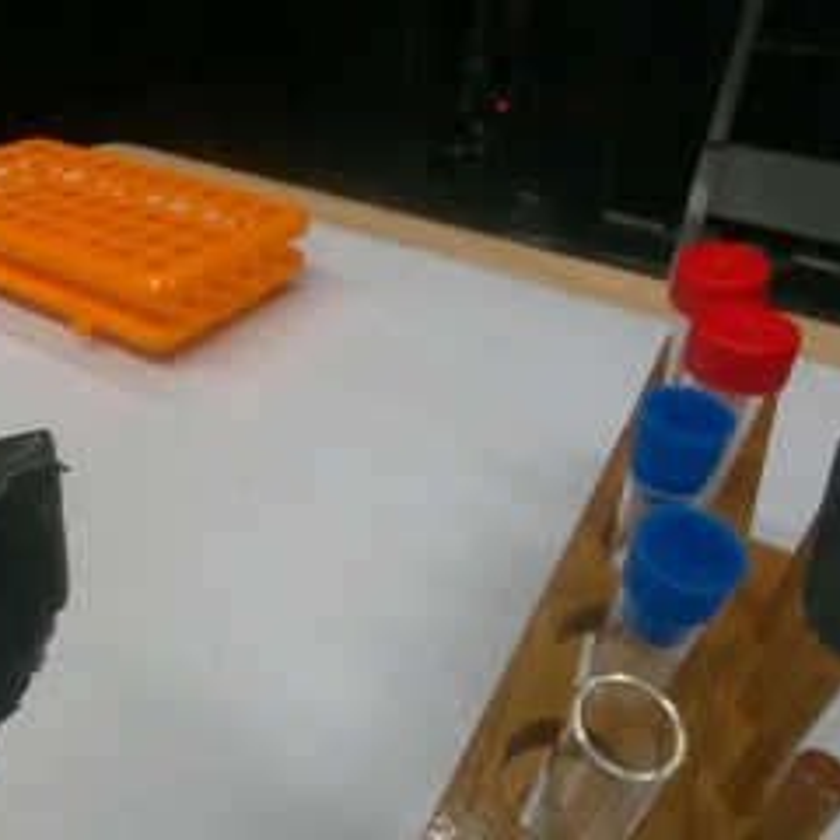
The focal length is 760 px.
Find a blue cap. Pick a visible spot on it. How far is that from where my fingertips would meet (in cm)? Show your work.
Where the fingertips would meet: at (415, 463), depth ≈ 11.2 cm
Blue cap: at (687, 425), depth ≈ 13.7 cm
Forward = object depth - fingertip depth = 13.7 - 11.2 = 2.5 cm
Right of the fingertips ≈ 5.1 cm
Down from the fingertips ≈ -0.5 cm
Distance = √(forward² + right² + down²) = √(2.5² + 5.1² + (-0.5)²) = 5.7 cm
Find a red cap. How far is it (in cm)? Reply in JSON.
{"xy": [740, 348], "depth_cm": 14.7}
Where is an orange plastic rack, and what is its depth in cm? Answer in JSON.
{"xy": [141, 250], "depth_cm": 38.5}
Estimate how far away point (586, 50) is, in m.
1.707
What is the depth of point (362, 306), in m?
0.437
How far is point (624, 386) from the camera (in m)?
0.373
